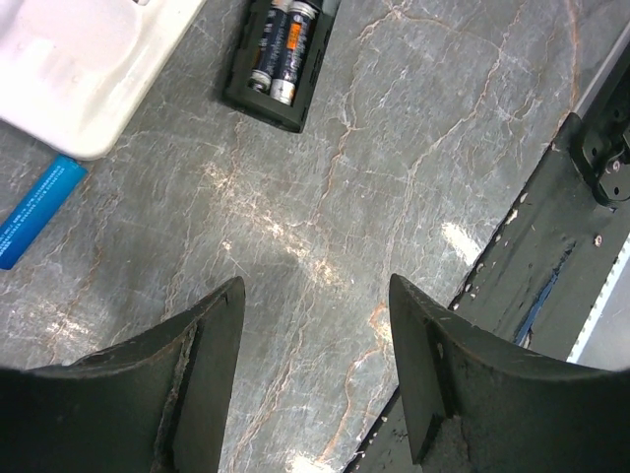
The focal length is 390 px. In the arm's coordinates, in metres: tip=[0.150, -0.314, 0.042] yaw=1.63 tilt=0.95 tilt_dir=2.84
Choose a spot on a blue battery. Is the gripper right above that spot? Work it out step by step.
Blue battery: pixel (60, 179)
Where the gripper would land: (283, 279)
Error right in the image ≈ -0.086 m
Error up in the image ≈ 0.040 m
Image right, in the arm's axes = (cos(yaw), sin(yaw)) = (cos(1.63), sin(1.63)) = (-0.059, 0.998)
Image up, in the arm's axes = (-sin(yaw), cos(yaw)) = (-0.998, -0.059)
Move = error right × image right + error up × image up = -0.086 × (-0.059, 0.998) + 0.040 × (-0.998, -0.059) = (-0.035, -0.088) m
New position = tip + move = (0.150, -0.314) + (-0.035, -0.088) = (0.115, -0.402) m
Distance to move = √((-0.035)² + (-0.088)²) = 0.095 m
Lined up (within 0.02 m)? 0.095 ≥ 0.02, so no
